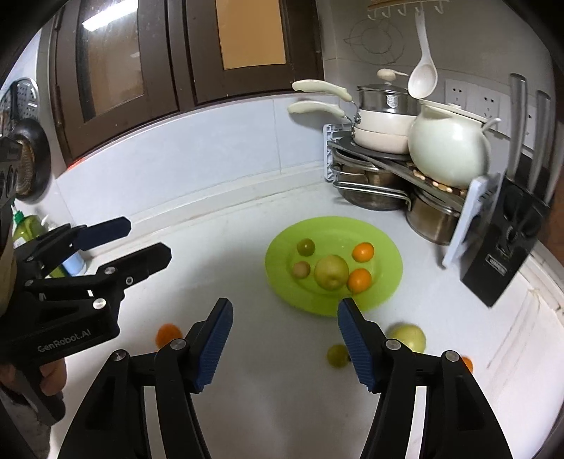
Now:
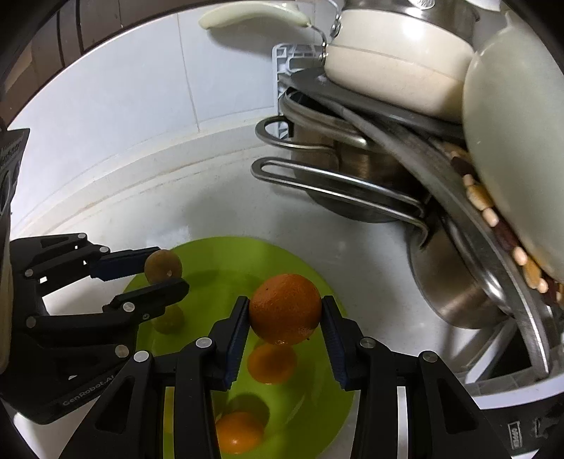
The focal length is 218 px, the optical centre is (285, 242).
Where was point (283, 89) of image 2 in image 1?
[330, 149]
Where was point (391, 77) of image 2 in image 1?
[384, 141]
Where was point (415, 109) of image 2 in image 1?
[394, 152]
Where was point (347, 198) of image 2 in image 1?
[374, 192]
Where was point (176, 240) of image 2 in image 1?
[289, 226]
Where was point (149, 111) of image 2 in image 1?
[253, 158]
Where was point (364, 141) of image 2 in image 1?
[377, 169]
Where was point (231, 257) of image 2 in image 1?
[328, 225]
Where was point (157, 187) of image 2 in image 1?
[257, 205]
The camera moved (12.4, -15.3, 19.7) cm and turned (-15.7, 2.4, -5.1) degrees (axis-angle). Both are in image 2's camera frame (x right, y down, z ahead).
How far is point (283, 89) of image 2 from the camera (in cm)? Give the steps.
In image 1: (330, 149)
Lens distortion: too large to triangulate
Depth ~ 24.4 cm
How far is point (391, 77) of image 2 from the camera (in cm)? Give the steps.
In image 1: (384, 141)
Lens distortion: too large to triangulate
Depth ~ 11.4 cm
